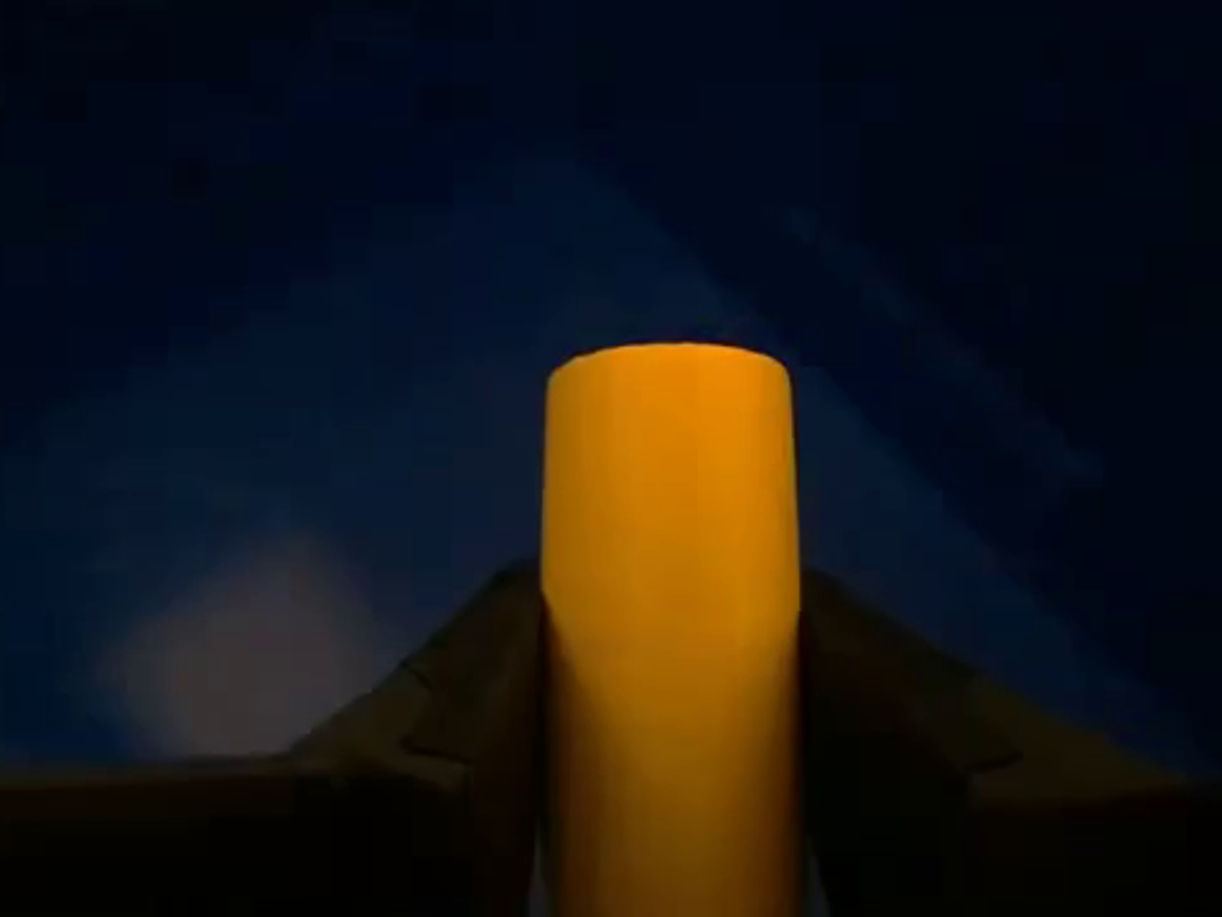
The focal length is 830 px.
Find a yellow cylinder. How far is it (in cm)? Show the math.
Pixel: (668, 497)
Endpoints: (551, 631), (795, 629)
Span in pixels = sqrt((795 - 551)^2 + (631 - 629)^2) = 244 px
Actual span: about 2.7 cm
Distance = focal length * actual span / span in pixels = 830 * 2.7 / 244 = 9.2 cm
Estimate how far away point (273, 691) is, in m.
0.26
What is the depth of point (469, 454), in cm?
29.2
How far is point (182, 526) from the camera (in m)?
0.29
